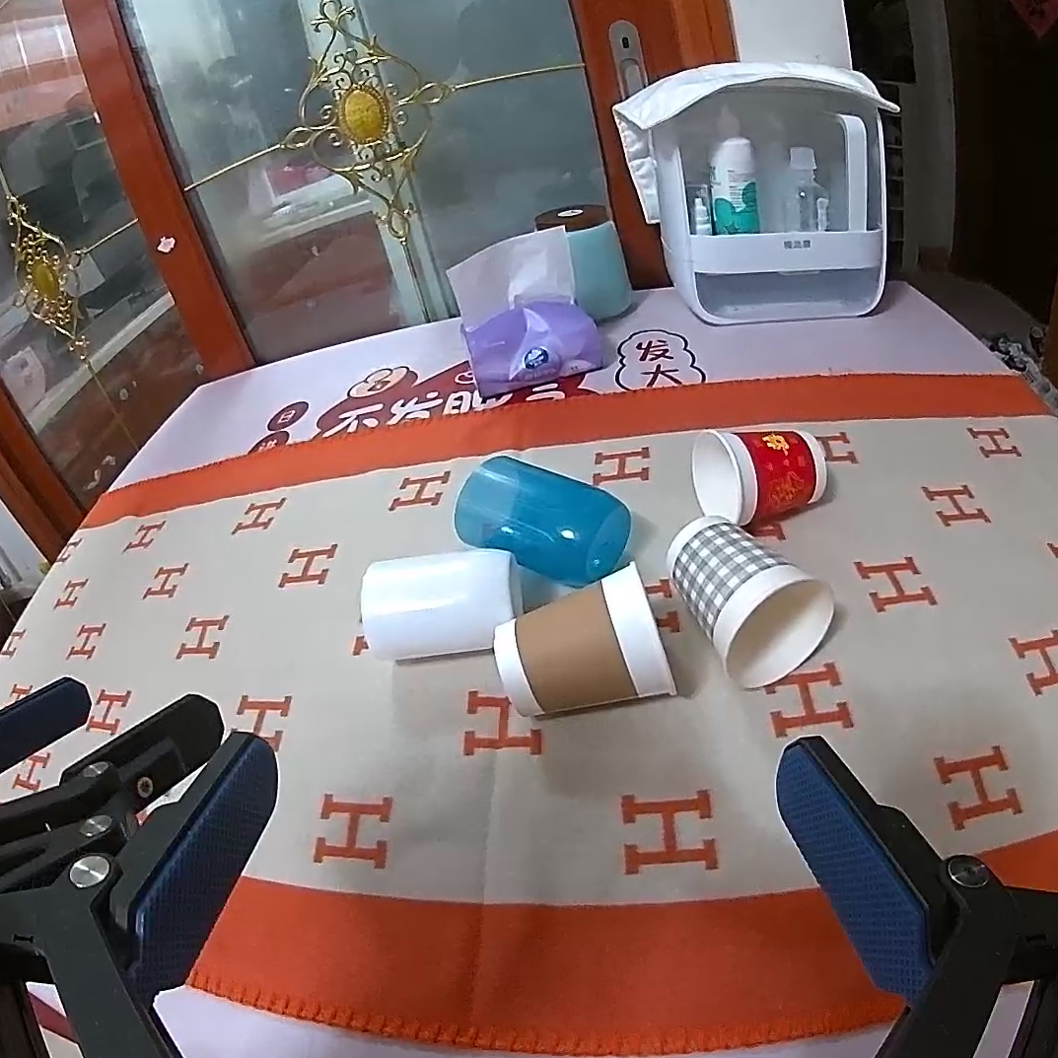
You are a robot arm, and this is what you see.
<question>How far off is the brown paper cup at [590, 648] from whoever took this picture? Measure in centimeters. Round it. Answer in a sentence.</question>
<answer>From the lens, the brown paper cup at [590, 648] is about 31cm away.</answer>
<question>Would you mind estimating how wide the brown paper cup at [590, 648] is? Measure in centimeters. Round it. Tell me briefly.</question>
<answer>The brown paper cup at [590, 648] has a width of 6cm.</answer>
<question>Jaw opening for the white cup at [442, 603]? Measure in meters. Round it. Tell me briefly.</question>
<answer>For the white cup at [442, 603], the width is 0.06m.</answer>
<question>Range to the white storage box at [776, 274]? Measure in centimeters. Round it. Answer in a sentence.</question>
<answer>In camera coordinates, the white storage box at [776, 274] has a depth of 60cm.</answer>
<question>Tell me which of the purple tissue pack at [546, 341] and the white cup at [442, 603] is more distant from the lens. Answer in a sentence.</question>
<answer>Ranking the purple tissue pack at [546, 341] and the white cup at [442, 603] by depth, the farther comes out as the purple tissue pack.</answer>
